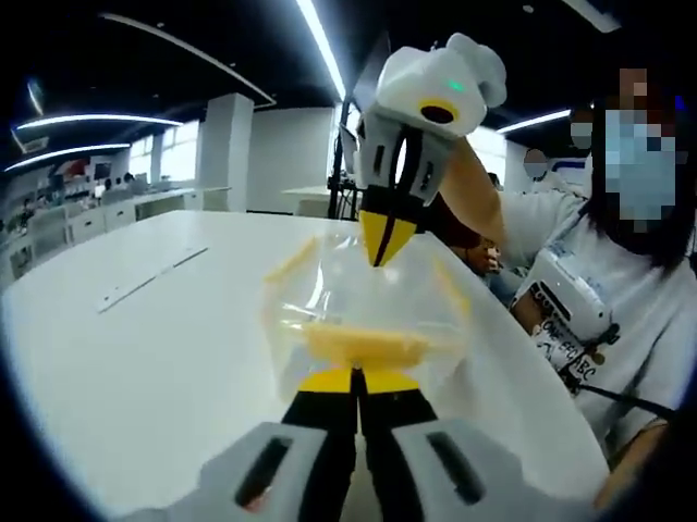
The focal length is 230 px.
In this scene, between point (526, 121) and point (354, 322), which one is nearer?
point (354, 322)

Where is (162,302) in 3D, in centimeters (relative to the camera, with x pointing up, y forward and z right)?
(-5.8, 22.9, -25.9)

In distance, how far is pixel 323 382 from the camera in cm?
8.7

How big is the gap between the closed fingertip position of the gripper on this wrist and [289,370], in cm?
8.8

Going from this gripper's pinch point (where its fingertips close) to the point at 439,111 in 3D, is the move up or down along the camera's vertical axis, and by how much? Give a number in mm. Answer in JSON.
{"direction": "up", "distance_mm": 144}

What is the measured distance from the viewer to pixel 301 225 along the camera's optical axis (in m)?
0.722

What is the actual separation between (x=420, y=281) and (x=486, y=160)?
518.3 centimetres

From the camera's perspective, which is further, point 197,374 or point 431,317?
point 431,317

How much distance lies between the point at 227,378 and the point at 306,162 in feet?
15.776

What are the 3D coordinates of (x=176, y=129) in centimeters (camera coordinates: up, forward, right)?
(318.3, 365.6, -430.9)

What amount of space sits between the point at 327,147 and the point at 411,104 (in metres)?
4.762

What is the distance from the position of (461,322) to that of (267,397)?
0.244m

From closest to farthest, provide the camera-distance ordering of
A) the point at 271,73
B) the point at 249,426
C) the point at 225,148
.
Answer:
the point at 249,426 → the point at 271,73 → the point at 225,148

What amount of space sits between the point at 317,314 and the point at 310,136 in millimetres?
4848

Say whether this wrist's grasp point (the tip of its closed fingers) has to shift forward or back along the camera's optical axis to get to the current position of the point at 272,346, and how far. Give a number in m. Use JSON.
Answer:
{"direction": "forward", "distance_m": 0.079}

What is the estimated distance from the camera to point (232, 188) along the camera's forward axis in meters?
3.638

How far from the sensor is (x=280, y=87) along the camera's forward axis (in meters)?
3.194

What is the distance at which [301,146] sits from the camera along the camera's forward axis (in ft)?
14.097

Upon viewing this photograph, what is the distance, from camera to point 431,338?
0.237m

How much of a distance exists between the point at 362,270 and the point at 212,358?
293 millimetres

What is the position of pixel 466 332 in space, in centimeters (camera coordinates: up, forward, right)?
(-8.9, 25.0, 14.0)

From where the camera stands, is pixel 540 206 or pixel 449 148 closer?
pixel 449 148

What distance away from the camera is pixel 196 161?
3797 millimetres

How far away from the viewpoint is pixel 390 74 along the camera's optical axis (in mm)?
113

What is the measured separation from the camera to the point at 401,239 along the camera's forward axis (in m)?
0.186

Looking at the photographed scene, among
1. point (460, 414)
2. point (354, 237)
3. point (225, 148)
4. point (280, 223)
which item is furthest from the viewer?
point (225, 148)

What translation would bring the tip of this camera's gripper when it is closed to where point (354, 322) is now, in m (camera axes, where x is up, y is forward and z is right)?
(-0.021, 0.134, 0.004)
